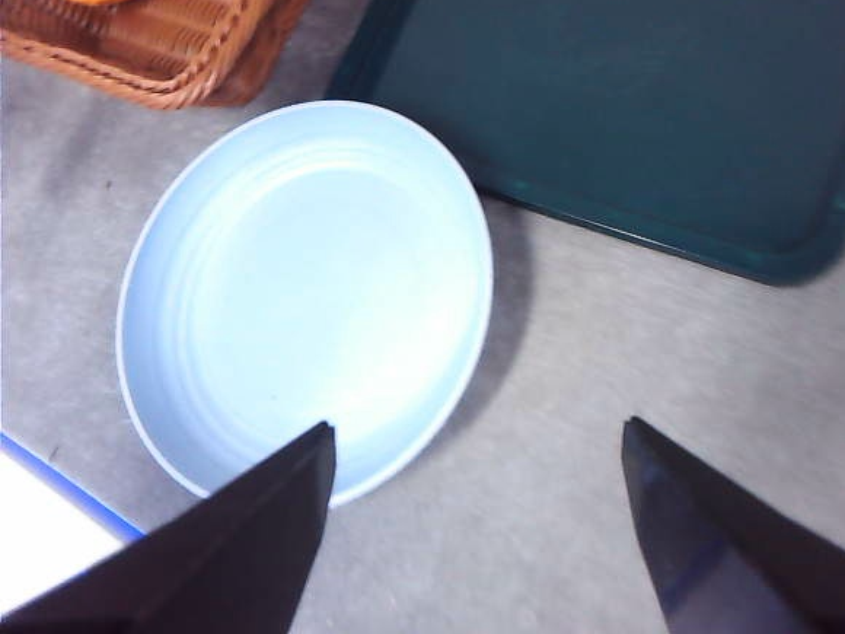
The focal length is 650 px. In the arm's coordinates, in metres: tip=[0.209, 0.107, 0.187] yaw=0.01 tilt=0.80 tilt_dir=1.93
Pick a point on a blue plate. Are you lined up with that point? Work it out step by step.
Blue plate: at (309, 277)
Where the gripper would land if lowered straight down: (611, 494)
Gap right in the picture ≈ -0.146 m
Gap up in the picture ≈ 0.107 m
Picture right, in the arm's axes = (cos(yaw), sin(yaw)) = (cos(0.01), sin(0.01)) = (1.000, 0.010)
Picture up, in the arm's axes = (-sin(yaw), cos(yaw)) = (-0.010, 1.000)
Move = gap right × picture right + gap up × picture up = -0.146 × (1.000, 0.010) + 0.107 × (-0.010, 1.000) = (-0.147, 0.106) m
New position = tip + move = (0.209, 0.107) + (-0.147, 0.106) = (0.062, 0.213) m
Distance to move = √((-0.147)² + 0.106²) = 0.181 m
Lined up (within 0.02 m)? 0.181 ≥ 0.02, so no
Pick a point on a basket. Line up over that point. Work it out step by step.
Basket: at (172, 57)
Where the gripper would land if lowered straight down: (611, 494)
Gap right in the picture ≈ -0.241 m
Gap up in the picture ≈ 0.253 m
Picture right, in the arm's axes = (cos(yaw), sin(yaw)) = (cos(0.01), sin(0.01)) = (1.000, 0.010)
Picture up, in the arm's axes = (-sin(yaw), cos(yaw)) = (-0.010, 1.000)
Move = gap right × picture right + gap up × picture up = -0.241 × (1.000, 0.010) + 0.253 × (-0.010, 1.000) = (-0.244, 0.251) m
New position = tip + move = (0.209, 0.107) + (-0.244, 0.251) = (-0.035, 0.358) m
Distance to move = √((-0.244)² + 0.251²) = 0.350 m
Lined up to begin with (within 0.02 m)? 0.350 ≥ 0.02, so no
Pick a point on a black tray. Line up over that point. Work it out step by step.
Black tray: at (678, 94)
Where the gripper would land if lowered straight down: (611, 494)
Gap right in the picture ≈ 0.044 m
Gap up in the picture ≈ 0.177 m
Picture right, in the arm's axes = (cos(yaw), sin(yaw)) = (cos(0.01), sin(0.01)) = (1.000, 0.010)
Picture up, in the arm's axes = (-sin(yaw), cos(yaw)) = (-0.010, 1.000)
Move = gap right × picture right + gap up × picture up = 0.044 × (1.000, 0.010) + 0.177 × (-0.010, 1.000) = (0.042, 0.177) m
New position = tip + move = (0.209, 0.107) + (0.042, 0.177) = (0.251, 0.284) m
Distance to move = √(0.042² + 0.177²) = 0.182 m
Lined up to begin with (within 0.02 m)? 0.182 ≥ 0.02, so no
